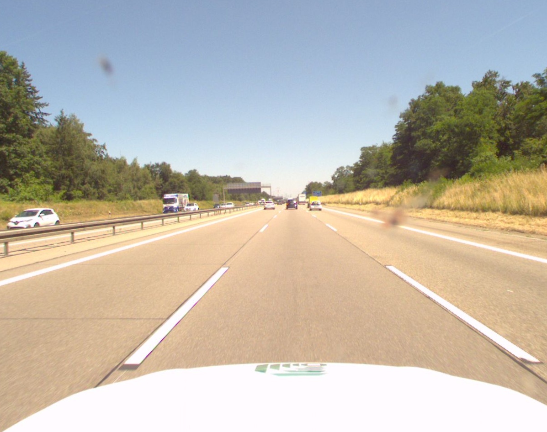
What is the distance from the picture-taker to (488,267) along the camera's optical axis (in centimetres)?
958

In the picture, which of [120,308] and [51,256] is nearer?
[120,308]

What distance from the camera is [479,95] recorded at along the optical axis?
63490 mm

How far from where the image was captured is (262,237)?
60.7 feet

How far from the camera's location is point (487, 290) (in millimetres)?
7154

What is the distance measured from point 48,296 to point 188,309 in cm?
265

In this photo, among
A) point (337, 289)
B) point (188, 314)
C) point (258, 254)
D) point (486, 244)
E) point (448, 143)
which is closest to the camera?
point (188, 314)

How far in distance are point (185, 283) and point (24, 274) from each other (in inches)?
154

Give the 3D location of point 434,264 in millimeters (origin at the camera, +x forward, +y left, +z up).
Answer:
(10123, -3712, -1089)

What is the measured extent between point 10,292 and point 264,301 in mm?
4488

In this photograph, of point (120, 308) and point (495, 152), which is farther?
point (495, 152)

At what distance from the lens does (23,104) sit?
220 ft

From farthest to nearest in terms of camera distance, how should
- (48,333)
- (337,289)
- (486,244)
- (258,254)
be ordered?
(486,244), (258,254), (337,289), (48,333)

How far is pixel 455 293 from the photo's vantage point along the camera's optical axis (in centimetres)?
696

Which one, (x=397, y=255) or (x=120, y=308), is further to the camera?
(x=397, y=255)

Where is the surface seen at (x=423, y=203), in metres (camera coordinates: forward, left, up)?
(39.52, -13.58, 1.16)

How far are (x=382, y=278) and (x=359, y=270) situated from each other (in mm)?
1048

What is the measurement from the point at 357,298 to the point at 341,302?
1.13ft

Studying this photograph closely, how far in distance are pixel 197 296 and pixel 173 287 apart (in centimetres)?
106

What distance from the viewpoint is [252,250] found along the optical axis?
44.1 ft

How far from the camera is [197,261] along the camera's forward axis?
1136 centimetres

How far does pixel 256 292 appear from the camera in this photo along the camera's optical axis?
7374 mm

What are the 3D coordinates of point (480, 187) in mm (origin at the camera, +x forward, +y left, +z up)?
(31335, -14980, 2035)
